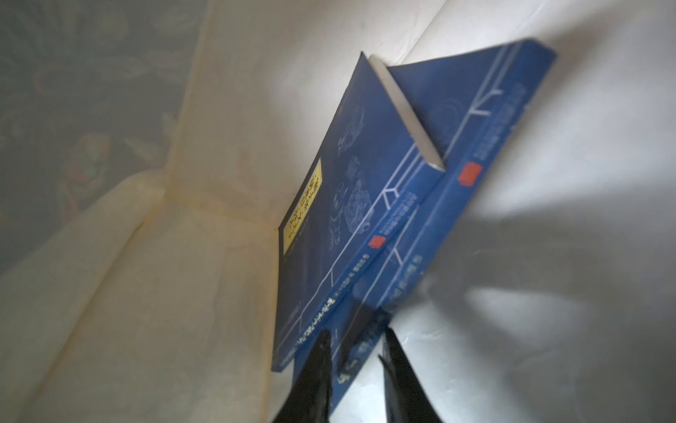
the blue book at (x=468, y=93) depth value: 8 centimetres
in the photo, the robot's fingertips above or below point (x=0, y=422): above
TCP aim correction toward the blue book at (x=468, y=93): 4 centimetres right; 8 centimetres up
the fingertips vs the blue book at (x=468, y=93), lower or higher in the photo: lower
